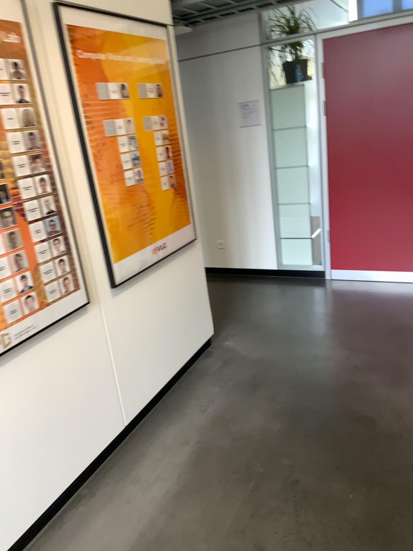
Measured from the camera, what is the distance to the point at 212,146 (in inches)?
179

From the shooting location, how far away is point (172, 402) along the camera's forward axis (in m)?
2.79

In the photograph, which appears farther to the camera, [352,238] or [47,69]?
[352,238]

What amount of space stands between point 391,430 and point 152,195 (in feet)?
5.83

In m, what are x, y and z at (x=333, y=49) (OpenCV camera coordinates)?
(1.05, -1.81, 3.79)

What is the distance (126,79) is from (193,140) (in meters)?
2.23

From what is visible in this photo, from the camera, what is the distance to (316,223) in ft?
14.5

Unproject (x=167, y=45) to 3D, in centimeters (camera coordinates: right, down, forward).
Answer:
(-22, -133, 273)

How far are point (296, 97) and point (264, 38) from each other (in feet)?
1.90

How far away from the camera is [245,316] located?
386cm

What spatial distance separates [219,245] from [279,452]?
2.86m

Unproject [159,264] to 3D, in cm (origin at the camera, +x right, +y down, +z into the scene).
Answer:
(-28, -3, 276)

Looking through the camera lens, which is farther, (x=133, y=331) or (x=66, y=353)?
(x=133, y=331)

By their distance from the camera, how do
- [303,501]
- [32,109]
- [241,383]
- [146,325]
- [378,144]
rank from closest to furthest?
[32,109] < [303,501] < [146,325] < [241,383] < [378,144]

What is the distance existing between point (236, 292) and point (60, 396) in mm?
2548

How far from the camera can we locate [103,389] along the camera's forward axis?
2.33 m

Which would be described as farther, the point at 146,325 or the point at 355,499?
the point at 146,325

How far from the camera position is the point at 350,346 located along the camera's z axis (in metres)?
3.16

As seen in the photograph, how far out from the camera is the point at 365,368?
9.45 ft

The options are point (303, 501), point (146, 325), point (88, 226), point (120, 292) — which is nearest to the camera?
point (303, 501)

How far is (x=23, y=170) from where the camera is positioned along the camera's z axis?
1803 millimetres

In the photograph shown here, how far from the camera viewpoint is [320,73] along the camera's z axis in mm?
3898

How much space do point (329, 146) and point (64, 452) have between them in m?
3.24
